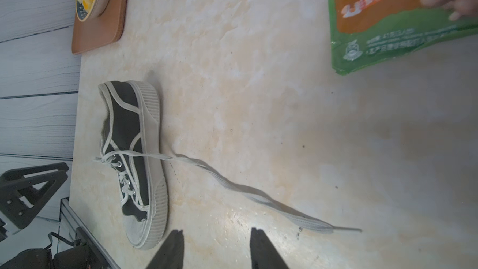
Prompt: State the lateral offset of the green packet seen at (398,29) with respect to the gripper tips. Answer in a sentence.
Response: To be in line with the green packet seen at (398,29), the fingertips should slide 119 millimetres to the right.

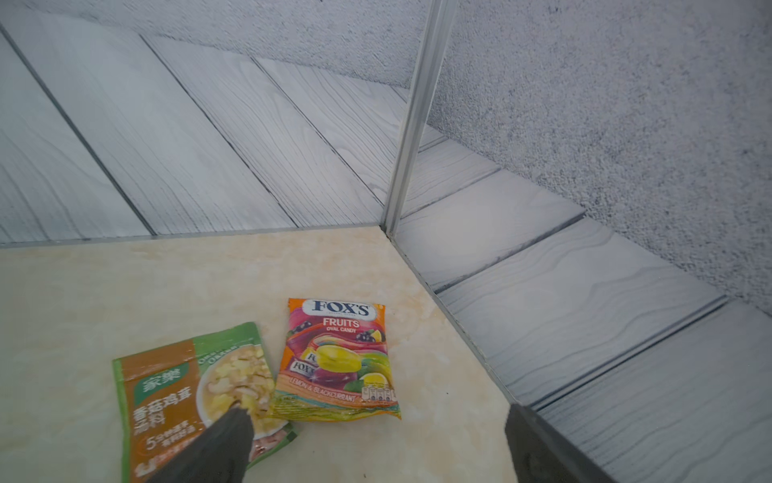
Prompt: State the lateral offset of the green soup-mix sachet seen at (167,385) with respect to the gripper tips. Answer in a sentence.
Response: To be in line with the green soup-mix sachet seen at (167,385), the fingertips should slide 199 millimetres to the left.

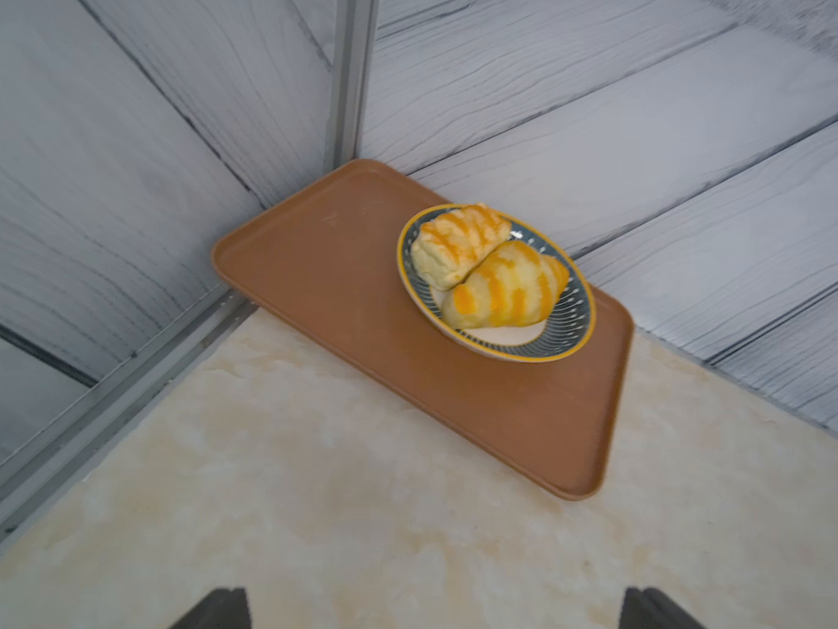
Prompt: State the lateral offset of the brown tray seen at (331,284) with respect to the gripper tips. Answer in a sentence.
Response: To be in line with the brown tray seen at (331,284), the fingertips should slide 82 millimetres to the left.

